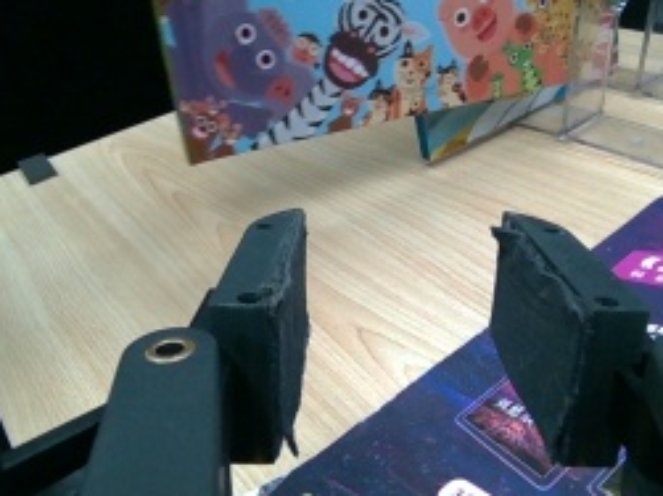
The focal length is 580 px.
Question: What's the camera depth reading for the colourful animal picture book at (379, 14)?
Answer: The range from the camera to the colourful animal picture book at (379, 14) is 31.1 centimetres.

Question: What's the camera's distance to the surface at (223, 357)?
Answer: The surface at (223, 357) lies at roughly 7.7 centimetres from the camera.

Question: Does the surface at (637, 418) appear deeper in the image than the surface at (532, 93)? Answer yes or no.
Answer: no

Question: Kindly provide the distance between the surface at (532, 93) and the colourful animal picture book at (379, 14).
Answer: The surface at (532, 93) and the colourful animal picture book at (379, 14) are 15.3 centimetres apart.

